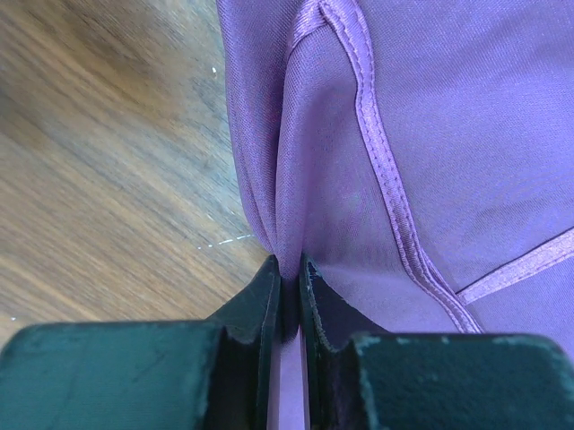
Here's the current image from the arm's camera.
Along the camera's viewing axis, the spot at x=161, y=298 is 173 millimeters out.
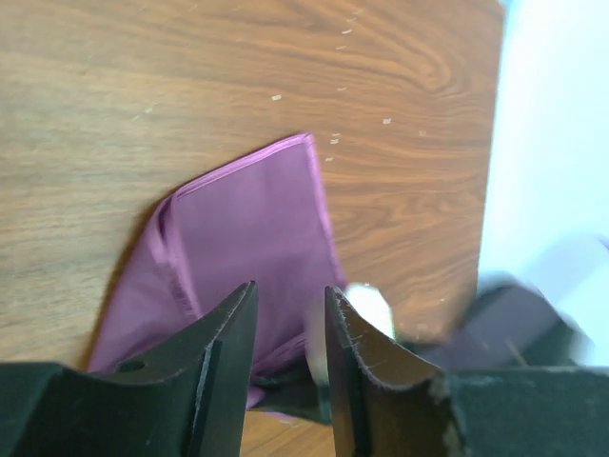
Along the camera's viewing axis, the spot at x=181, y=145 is 260 millimeters out.
